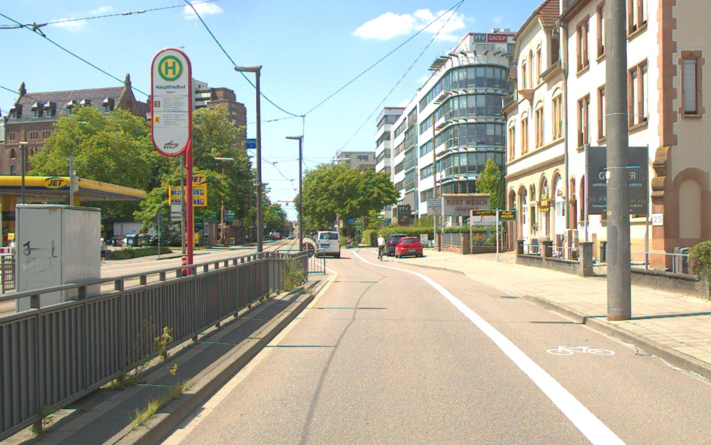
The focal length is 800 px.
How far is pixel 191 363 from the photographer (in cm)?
860

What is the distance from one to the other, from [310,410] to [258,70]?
10.8 meters

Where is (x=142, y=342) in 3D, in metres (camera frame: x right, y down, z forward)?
(-2.05, 1.11, 7.87)

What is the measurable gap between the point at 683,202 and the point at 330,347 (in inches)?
783

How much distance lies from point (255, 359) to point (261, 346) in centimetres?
84

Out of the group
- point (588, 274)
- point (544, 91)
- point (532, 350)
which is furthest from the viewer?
point (544, 91)

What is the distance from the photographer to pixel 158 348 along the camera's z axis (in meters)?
7.56

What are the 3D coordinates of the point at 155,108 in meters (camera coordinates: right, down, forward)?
(-2.67, -1.46, 10.96)

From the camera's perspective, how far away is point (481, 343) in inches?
439

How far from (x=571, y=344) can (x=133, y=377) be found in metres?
6.20

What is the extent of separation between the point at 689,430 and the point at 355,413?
2.74 meters

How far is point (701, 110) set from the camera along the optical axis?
2595 cm

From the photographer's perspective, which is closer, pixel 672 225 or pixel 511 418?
pixel 511 418

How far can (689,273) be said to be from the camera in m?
16.9

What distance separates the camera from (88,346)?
257 inches

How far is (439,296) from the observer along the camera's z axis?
1957 centimetres

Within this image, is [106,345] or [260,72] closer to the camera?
[106,345]

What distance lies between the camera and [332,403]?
7.26 metres

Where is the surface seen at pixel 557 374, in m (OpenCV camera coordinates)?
(2.21, 1.59, 8.61)

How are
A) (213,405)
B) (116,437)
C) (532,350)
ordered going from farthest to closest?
(532,350), (213,405), (116,437)

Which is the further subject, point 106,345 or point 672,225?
point 672,225

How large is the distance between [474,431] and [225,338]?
5.22 m

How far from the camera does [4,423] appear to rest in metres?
5.07
